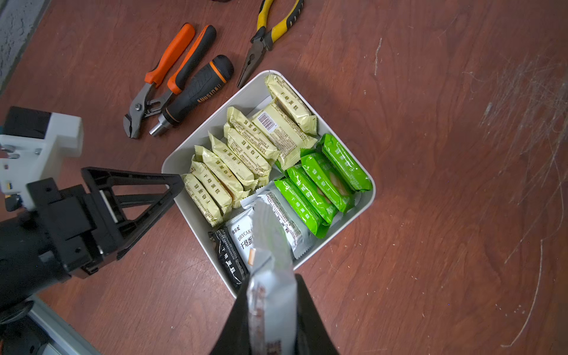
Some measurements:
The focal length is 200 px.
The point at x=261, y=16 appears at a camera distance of 29.8 cm.
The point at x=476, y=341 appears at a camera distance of 22.1 cm.
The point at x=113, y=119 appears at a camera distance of 32.8 cm.
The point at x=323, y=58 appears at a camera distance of 28.7 cm.
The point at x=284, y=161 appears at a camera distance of 23.4 cm.
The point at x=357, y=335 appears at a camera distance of 23.8 cm.
